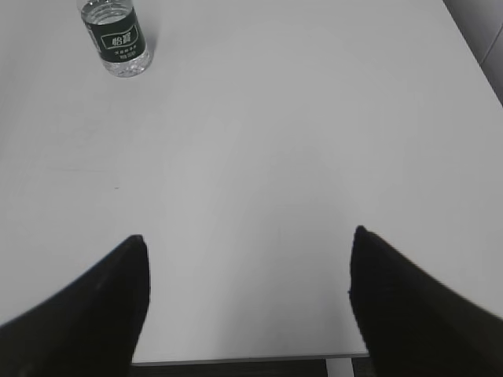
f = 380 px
Relative to my fingertips, how far to the side is the bottle? Use mm.
Answer: left: 145
The bottle — depth? Use mm.
Answer: 449
camera view, up or down, to get the fingers pointed at the bottle
Answer: up
